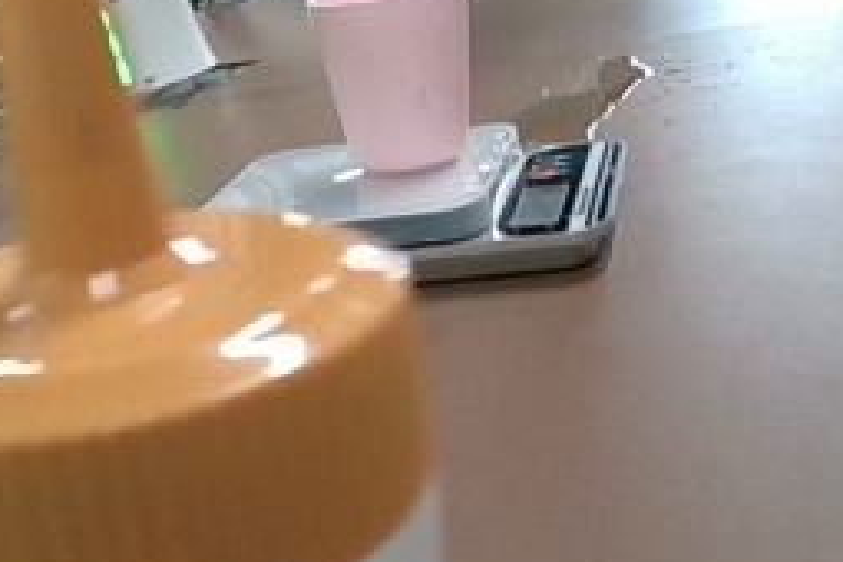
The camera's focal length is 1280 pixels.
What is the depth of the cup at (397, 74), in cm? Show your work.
Actual size: about 6.4 cm
Edge pixels: (332, 91), (467, 57)
Apparent size = sqrt((467 - 332)^2 + (91 - 57)^2) = 139 px
Distance from the camera = focal length * actual size / apparent size = 1280 * 6.4 / 139 = 58.9 cm
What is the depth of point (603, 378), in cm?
44.8
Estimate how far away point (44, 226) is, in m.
0.09
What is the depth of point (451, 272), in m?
0.56
